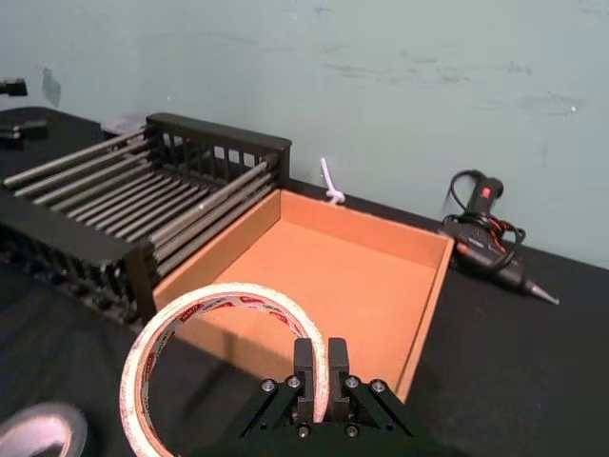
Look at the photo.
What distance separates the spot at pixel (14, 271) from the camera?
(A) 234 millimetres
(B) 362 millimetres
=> (B)
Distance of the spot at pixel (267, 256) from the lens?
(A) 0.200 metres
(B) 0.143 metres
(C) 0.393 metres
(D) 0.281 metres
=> (C)
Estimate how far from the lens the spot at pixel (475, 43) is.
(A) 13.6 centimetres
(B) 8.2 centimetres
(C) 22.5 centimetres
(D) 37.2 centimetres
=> (D)
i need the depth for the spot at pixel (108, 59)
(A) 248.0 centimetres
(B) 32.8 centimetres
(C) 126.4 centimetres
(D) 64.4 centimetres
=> (D)
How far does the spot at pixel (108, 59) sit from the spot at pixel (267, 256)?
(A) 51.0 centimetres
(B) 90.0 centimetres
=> (A)
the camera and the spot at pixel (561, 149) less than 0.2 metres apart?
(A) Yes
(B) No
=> (B)
